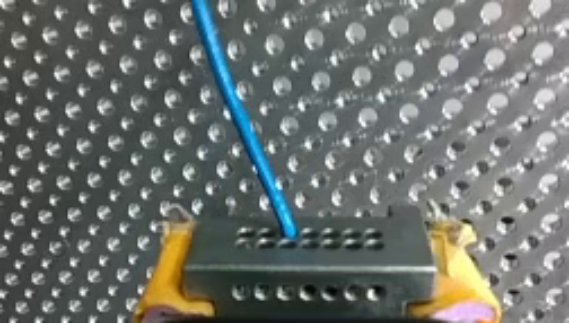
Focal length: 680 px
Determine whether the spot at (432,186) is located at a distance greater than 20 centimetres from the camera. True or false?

True

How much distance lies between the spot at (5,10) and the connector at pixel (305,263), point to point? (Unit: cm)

31.7 centimetres

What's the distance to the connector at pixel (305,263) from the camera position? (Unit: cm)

10.9 centimetres

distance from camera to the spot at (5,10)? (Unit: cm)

37.2 centimetres

